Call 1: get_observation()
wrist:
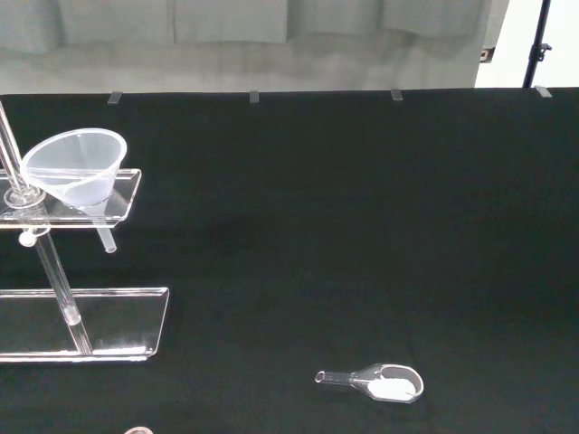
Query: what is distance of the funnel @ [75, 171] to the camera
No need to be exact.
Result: 0.52 metres.
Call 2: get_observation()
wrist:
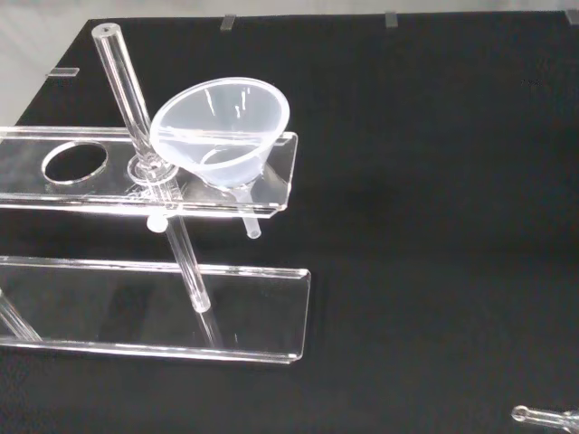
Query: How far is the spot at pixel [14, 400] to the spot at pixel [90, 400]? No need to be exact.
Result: 0.07 metres.
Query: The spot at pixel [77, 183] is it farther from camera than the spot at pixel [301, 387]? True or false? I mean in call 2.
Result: False.
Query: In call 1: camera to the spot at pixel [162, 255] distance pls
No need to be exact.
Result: 0.71 metres.
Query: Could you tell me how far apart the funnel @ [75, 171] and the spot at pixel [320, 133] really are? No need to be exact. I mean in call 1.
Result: 0.50 metres.
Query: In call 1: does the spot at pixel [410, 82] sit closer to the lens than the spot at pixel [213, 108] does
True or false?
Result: False.
